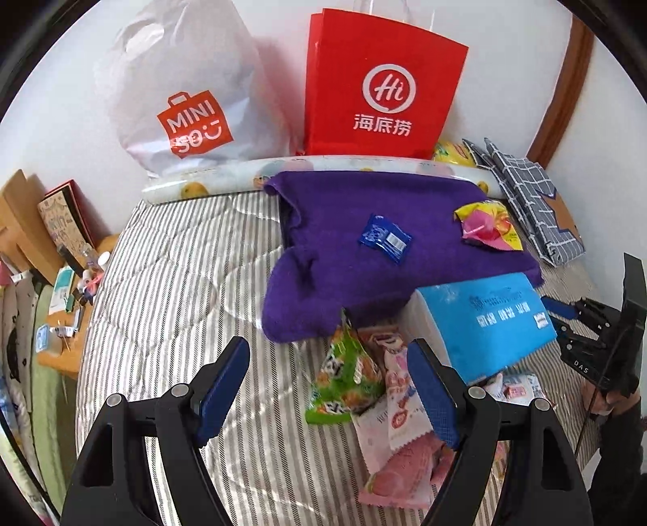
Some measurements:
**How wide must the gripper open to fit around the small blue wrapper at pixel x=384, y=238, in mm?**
54 millimetres

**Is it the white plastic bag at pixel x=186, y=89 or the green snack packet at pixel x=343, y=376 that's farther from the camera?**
the white plastic bag

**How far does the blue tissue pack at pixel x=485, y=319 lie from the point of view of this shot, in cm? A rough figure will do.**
17 centimetres

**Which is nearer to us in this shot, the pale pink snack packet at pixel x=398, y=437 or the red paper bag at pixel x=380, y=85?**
the pale pink snack packet

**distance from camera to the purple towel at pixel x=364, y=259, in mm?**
268 millimetres

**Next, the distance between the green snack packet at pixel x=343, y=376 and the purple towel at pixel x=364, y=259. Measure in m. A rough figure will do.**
0.15 metres

